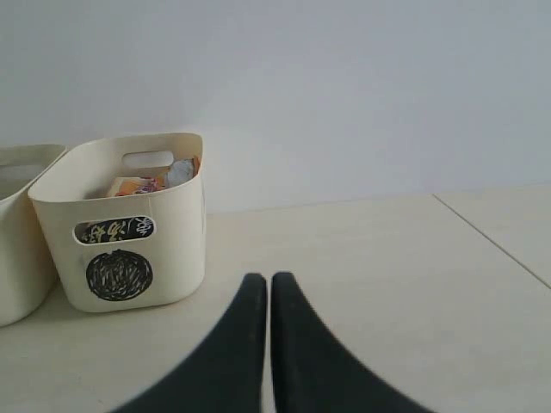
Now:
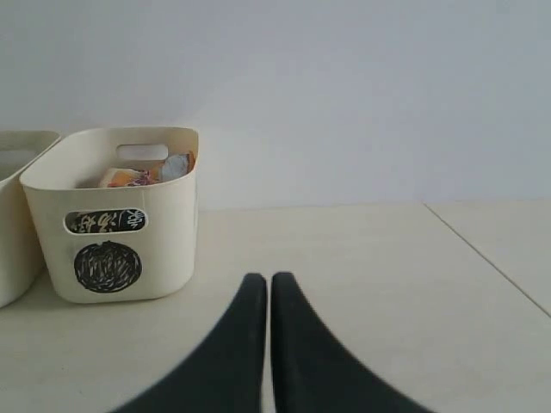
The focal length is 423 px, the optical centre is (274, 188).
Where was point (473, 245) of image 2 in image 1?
[484, 233]
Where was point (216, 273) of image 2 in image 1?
[227, 275]
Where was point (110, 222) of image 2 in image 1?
[119, 231]
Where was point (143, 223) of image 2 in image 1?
[151, 229]
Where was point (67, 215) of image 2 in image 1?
[76, 226]
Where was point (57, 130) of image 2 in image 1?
[61, 143]
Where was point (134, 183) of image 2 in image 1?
[141, 191]
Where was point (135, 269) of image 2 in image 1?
[146, 276]
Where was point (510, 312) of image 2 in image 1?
[525, 299]
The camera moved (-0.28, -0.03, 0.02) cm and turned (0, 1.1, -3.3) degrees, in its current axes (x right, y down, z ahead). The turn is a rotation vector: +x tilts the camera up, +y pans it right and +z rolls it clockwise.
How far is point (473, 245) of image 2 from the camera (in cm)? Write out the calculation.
Same point in image 1: (484, 233)
Lens distortion: small
Corrected for the turn = (484, 233) rotated by (0, -1.1, 3.3) degrees = (471, 244)
Parallax in x = 471 - 473 = -2 px, too small to triangulate
Estimated depth ≈ 61.0 cm
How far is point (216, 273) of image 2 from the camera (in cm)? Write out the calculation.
Same point in image 1: (227, 275)
Lens distortion: small
Corrected for the turn = (227, 275) rotated by (0, -1.1, 3.3) degrees = (214, 272)
Parallax in x = 214 - 216 = -2 px, too small to triangulate
Estimated depth ≈ 53.5 cm
